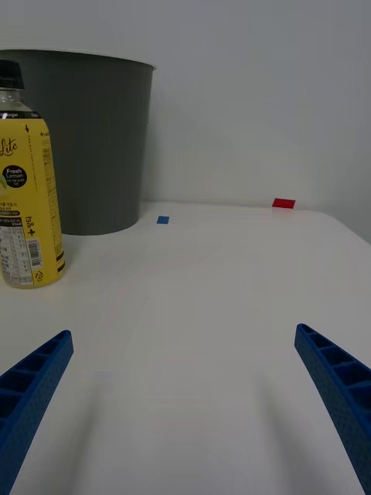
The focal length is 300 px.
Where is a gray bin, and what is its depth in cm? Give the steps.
Location: (97, 121)
Opposite edges: (61, 217), (77, 52)
Size in pixels = sqrt((77 - 61)**2 + (217 - 52)**2) = 166 px
Physical size ~ 20.3 cm
Depth = focal length * physical size / size in pixels = 300 * 20.3 / 166 = 36.7 cm
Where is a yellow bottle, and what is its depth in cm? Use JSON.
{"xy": [30, 226], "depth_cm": 28.4}
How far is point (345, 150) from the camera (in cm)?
57.4
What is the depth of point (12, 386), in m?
0.11
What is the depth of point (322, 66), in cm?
50.8
